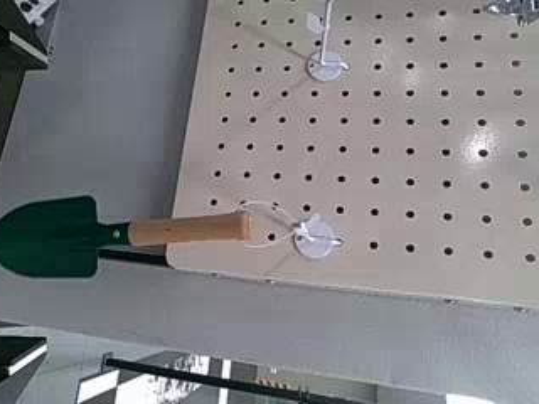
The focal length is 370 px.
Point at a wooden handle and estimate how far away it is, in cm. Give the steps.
Position in the image: (223, 228)
Endpoints: (128, 231), (251, 225)
Span in the image = √((251 − 128)² + (231 − 225)²) = 123 px
Actual span ≈ 9.1 cm
Distance from the camera = focal length × actual span / span in the image = 370 × 9.1 / 123 = 27.4 cm
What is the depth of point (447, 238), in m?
0.298
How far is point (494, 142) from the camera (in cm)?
30.9
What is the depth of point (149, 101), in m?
0.429
